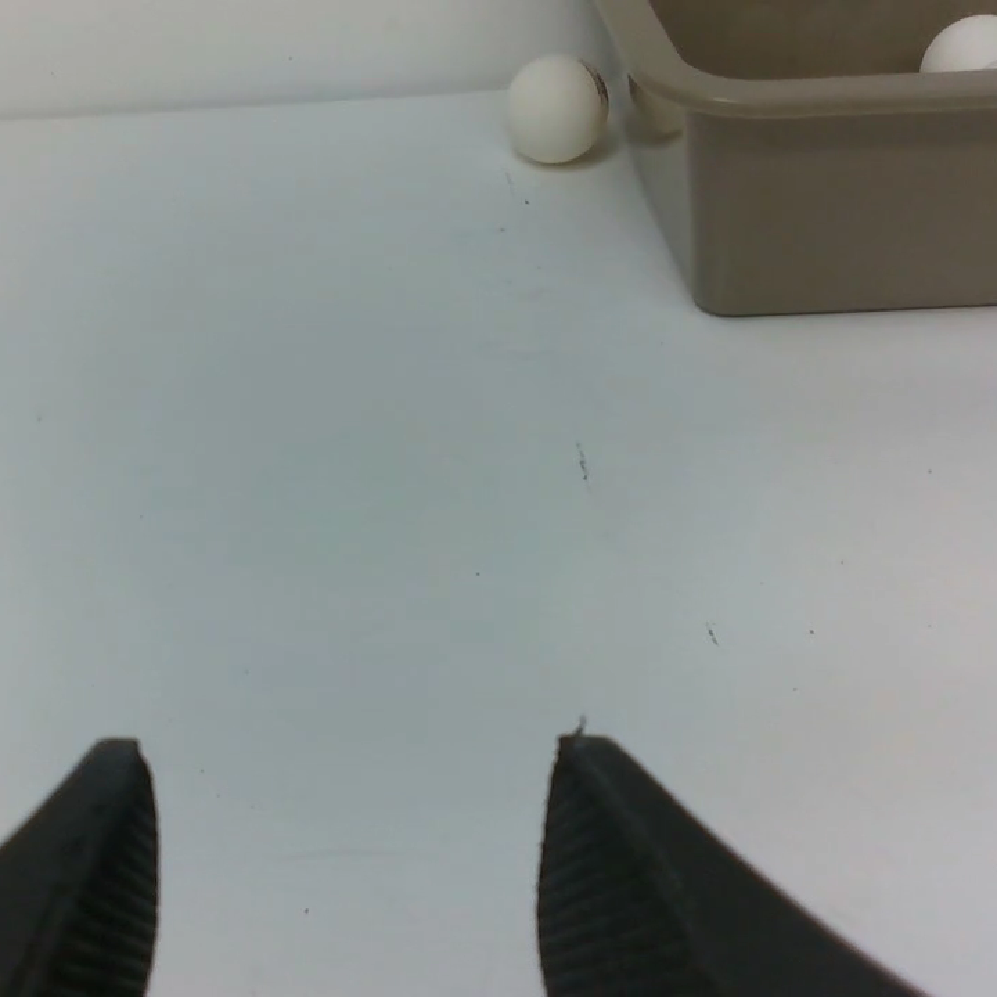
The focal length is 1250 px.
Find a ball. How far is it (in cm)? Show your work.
Location: (560, 87)
Edge pixels: (558, 56), (558, 162)
Size in pixels = 162 − 56 = 106 px
Real size ≈ 4.1 cm
Depth = focal length × real size ÷ size in pixels = 1250 × 4.1 ÷ 106 = 48.3 cm
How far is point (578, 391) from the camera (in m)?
0.400
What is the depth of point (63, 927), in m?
0.083
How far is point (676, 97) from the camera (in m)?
0.363
